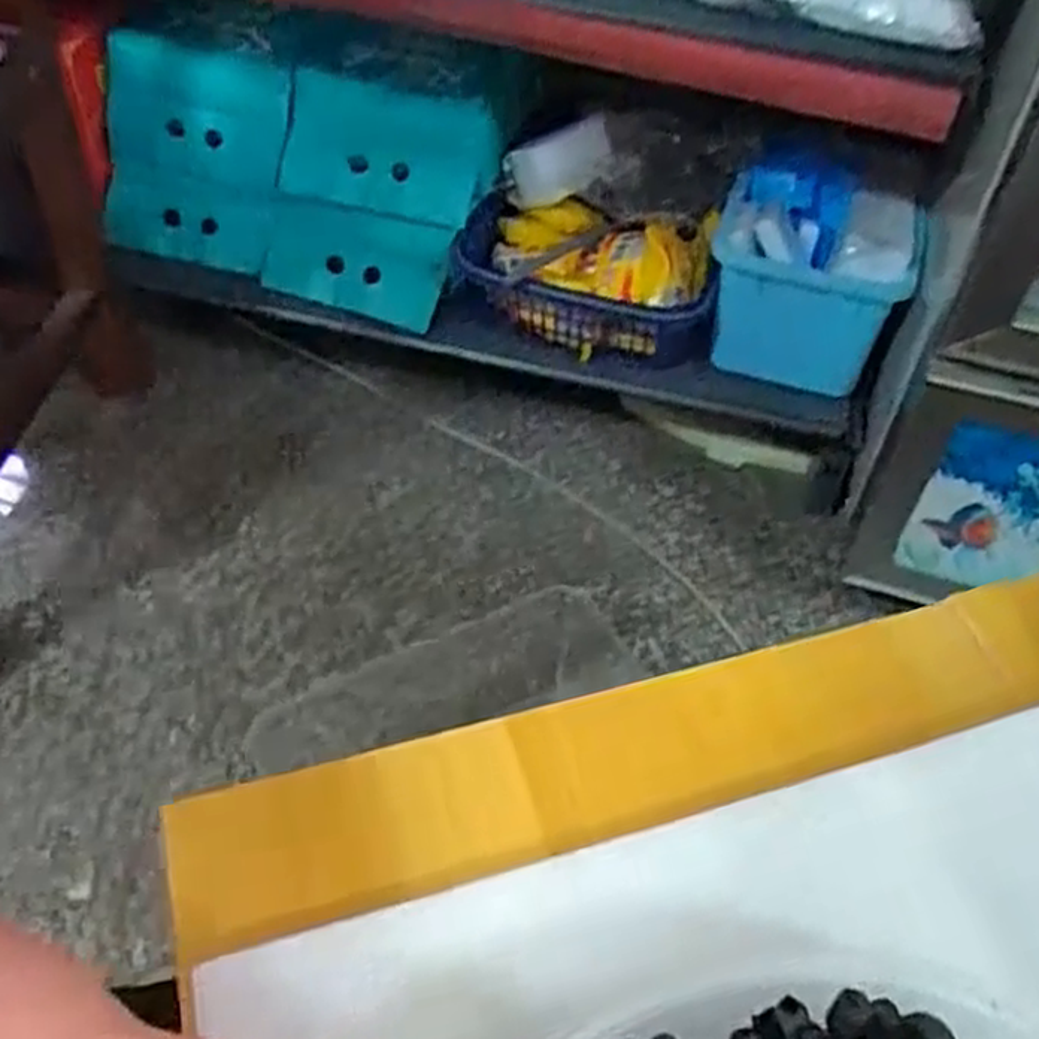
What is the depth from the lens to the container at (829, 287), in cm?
115.2
